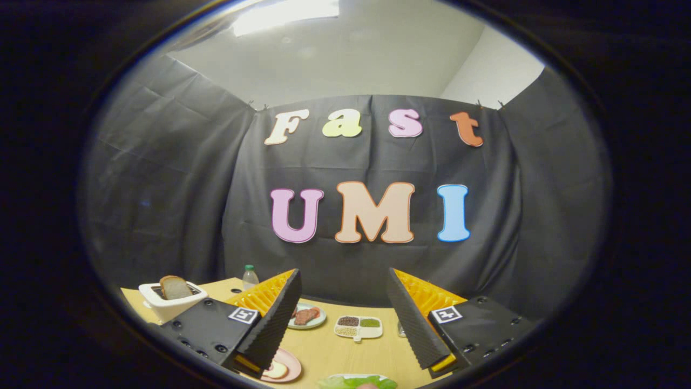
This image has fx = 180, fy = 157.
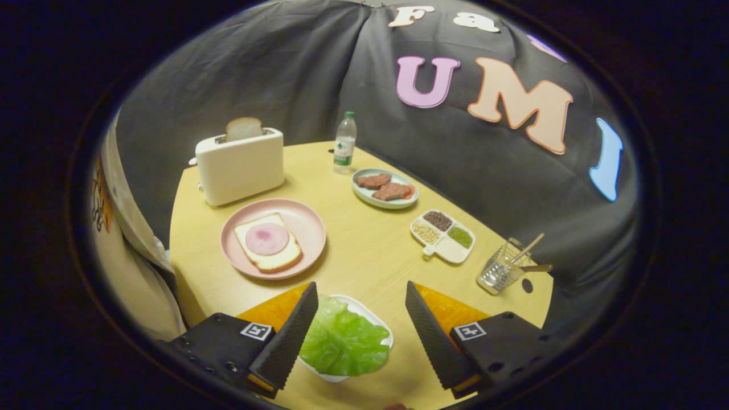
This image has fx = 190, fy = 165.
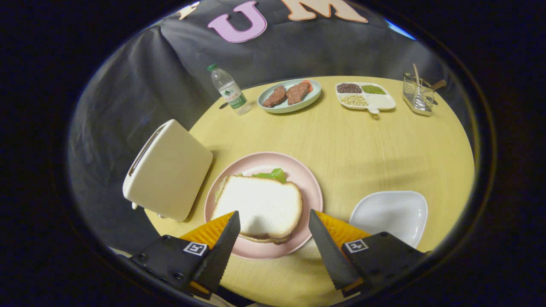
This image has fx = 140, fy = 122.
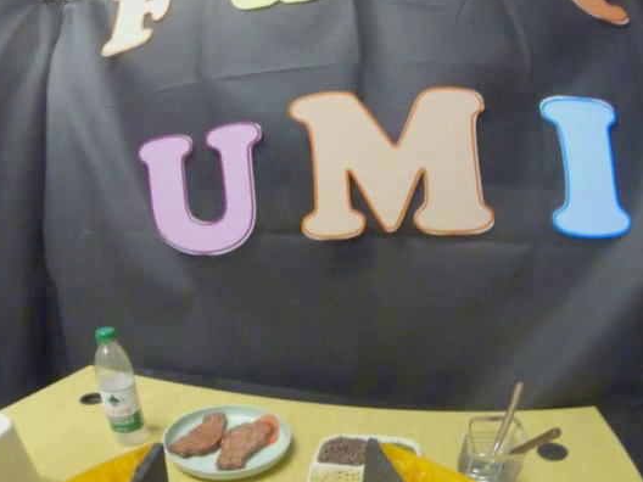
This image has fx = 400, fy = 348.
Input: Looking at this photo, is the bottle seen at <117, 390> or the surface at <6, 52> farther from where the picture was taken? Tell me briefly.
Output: The surface at <6, 52>.
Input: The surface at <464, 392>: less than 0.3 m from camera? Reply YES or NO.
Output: NO
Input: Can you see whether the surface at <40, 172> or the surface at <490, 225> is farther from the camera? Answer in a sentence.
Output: It's the surface at <40, 172>.
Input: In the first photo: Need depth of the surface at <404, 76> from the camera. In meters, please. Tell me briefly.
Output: Roughly 1.424 m.
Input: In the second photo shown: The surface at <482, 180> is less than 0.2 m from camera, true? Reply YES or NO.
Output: NO
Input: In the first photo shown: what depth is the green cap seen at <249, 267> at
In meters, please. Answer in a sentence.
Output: That's 0.500 m.
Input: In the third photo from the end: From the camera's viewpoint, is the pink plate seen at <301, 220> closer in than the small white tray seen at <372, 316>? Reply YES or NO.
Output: NO
